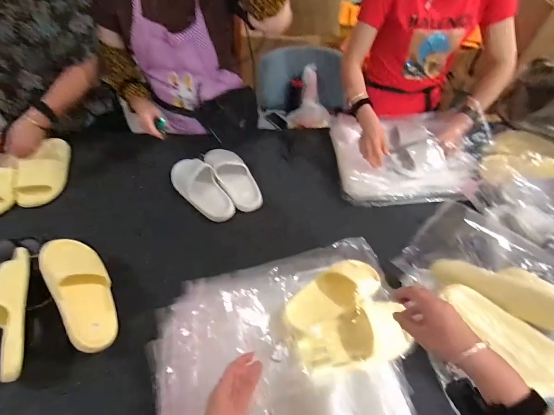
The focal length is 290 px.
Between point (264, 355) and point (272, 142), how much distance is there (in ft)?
2.296

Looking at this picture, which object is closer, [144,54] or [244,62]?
[144,54]

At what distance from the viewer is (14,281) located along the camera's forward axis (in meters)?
0.587

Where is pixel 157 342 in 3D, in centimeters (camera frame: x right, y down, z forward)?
(-23.1, 26.1, 56.2)

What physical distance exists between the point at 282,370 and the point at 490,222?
0.603 m

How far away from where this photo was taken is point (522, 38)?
1.486 meters

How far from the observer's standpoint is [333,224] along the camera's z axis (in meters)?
1.061

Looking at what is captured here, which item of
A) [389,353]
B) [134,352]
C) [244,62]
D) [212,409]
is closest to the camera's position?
[212,409]

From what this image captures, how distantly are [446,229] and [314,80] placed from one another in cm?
112.6

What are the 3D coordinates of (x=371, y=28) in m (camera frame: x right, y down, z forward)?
(0.270, -0.511, 0.826)

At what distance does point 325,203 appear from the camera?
3.473 feet

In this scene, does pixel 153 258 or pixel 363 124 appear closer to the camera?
pixel 363 124

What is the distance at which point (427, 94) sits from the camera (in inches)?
38.82

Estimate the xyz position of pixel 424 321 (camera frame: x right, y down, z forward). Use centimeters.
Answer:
(21.0, 16.1, 41.1)

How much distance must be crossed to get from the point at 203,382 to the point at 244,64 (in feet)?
3.056

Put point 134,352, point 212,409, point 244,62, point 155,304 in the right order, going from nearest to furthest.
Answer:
point 212,409, point 134,352, point 155,304, point 244,62

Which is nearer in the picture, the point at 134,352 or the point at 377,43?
the point at 134,352

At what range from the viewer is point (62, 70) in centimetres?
85.4

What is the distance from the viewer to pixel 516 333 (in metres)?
0.526

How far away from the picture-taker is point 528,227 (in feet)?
2.246

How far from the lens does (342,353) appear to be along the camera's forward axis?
1.852 feet

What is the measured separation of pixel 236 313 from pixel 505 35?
1.014 meters

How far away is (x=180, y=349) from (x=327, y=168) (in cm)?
72.7
